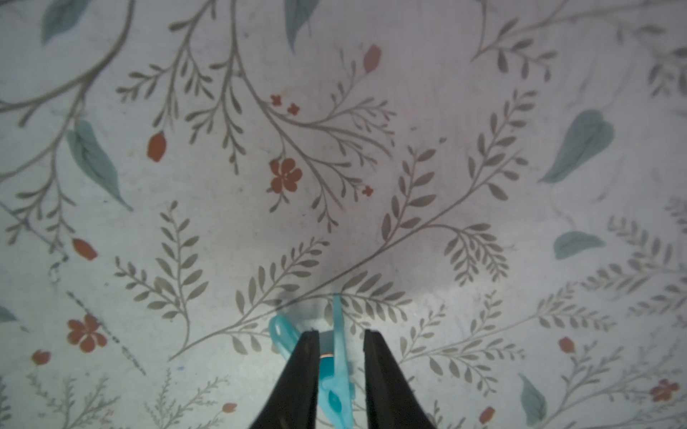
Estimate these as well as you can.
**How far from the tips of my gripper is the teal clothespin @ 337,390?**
2.0 centimeters

